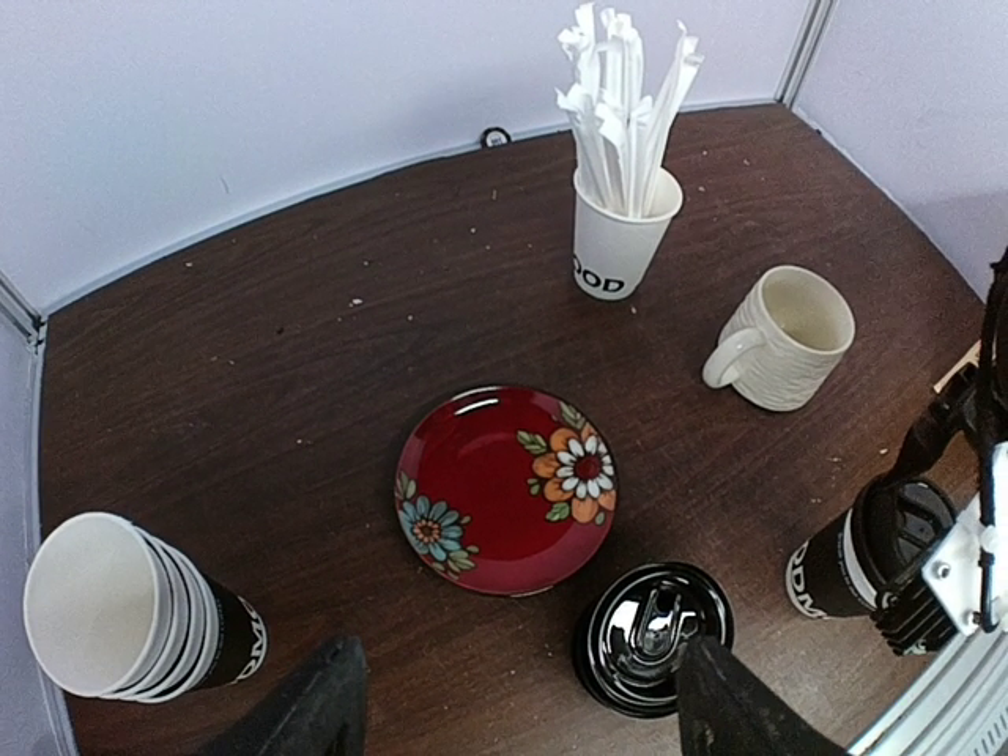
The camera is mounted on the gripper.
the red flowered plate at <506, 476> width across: 155 millimeters
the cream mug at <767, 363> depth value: 386 millimeters
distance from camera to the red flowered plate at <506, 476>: 380 millimeters
